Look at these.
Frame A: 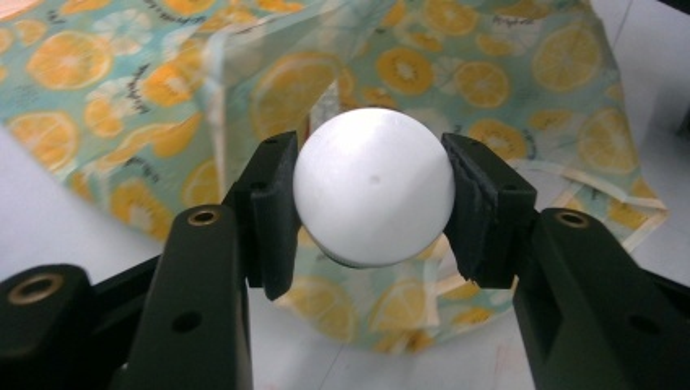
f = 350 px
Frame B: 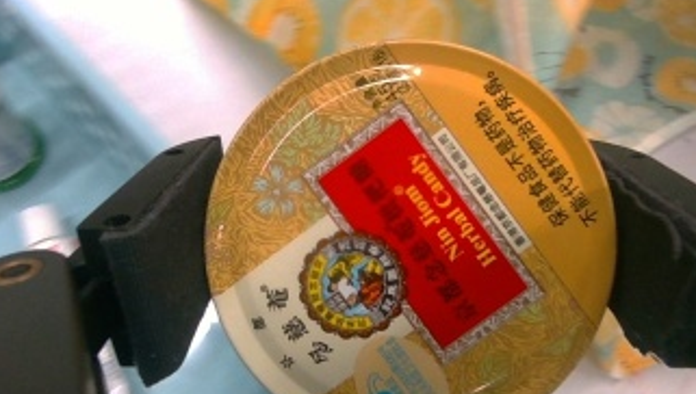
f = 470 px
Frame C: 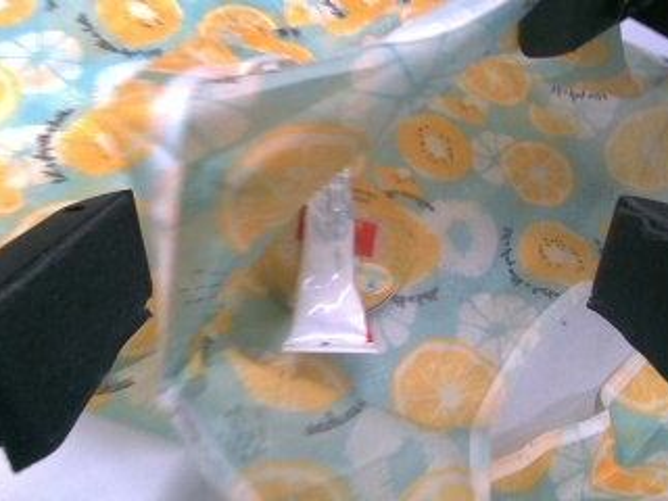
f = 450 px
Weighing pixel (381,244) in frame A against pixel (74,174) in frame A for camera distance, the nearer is pixel (381,244) in frame A.
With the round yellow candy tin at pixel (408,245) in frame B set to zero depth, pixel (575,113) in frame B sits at 18.9 cm.
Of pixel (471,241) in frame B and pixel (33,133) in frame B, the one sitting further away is pixel (33,133) in frame B.
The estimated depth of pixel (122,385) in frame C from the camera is 17.0 cm.
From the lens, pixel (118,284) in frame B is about 6.7 cm away.
